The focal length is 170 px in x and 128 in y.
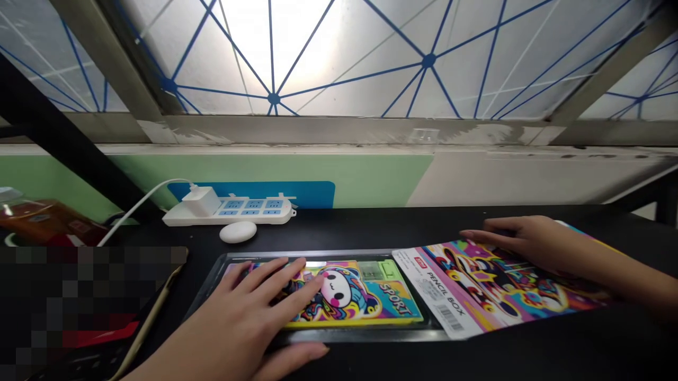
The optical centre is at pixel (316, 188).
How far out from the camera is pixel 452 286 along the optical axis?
207mm

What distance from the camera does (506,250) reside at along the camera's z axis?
235 millimetres

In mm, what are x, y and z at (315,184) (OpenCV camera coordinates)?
(-3, -13, 364)

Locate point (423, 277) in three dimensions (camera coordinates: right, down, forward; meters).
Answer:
(0.136, 0.149, 0.213)

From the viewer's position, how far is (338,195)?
0.41 meters

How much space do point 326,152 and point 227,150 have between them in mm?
196

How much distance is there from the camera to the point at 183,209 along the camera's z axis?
0.33 metres

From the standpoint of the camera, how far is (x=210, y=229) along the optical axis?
1.038 feet

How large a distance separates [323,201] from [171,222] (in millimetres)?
302

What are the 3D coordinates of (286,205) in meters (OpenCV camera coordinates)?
(-0.065, 0.046, 0.356)

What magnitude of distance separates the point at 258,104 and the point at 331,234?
1.164 ft

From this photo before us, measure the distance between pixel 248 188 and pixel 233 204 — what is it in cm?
5.5

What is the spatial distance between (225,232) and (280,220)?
9.7 centimetres

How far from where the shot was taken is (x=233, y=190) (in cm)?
36.9

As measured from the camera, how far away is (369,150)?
0.33 m

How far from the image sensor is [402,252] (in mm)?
243

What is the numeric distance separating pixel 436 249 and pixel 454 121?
1.116ft

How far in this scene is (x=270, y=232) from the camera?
319mm
